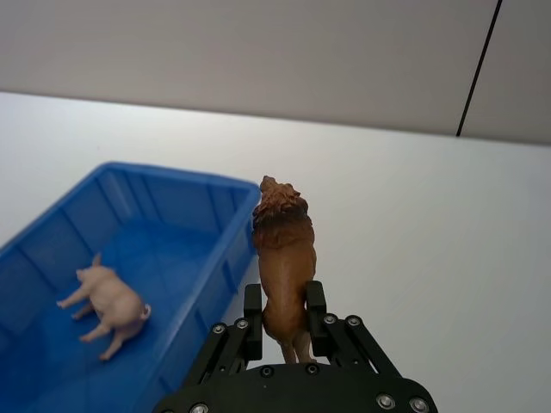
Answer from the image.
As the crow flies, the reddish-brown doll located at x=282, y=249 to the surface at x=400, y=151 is 32.4 cm.
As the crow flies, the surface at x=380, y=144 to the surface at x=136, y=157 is 34.0 cm.
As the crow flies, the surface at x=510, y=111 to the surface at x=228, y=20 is 38.3 cm.
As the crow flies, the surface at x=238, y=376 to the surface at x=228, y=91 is 48.9 cm.
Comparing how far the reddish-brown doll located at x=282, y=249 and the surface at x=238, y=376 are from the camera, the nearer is the surface at x=238, y=376.
